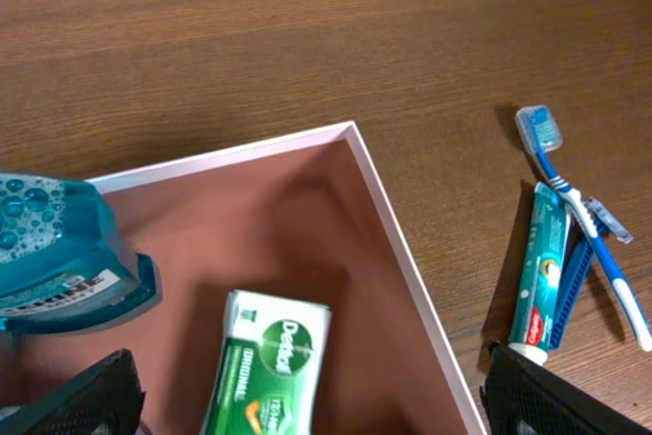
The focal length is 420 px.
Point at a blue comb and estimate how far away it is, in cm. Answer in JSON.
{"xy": [567, 300], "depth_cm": 28.2}
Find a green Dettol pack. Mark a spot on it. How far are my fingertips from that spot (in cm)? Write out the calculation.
Where the fingertips would meet: pixel (312, 371), depth ≈ 9.5 cm
Green Dettol pack: pixel (270, 376), depth ≈ 21.6 cm
Forward = object depth − fingertip depth = 21.6 − 9.5 = 12.1 cm
Right of the fingertips ≈ -2.3 cm
Down from the fingertips ≈ 4.6 cm
Total distance = √(forward² + right² + down²) = √(12.1² + (-2.3)² + 4.6²) = 13.1 cm
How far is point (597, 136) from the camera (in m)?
0.35
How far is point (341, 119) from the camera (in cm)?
31.5
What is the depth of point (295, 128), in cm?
30.5
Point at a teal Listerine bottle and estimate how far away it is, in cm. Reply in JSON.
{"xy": [18, 253], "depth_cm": 11.8}
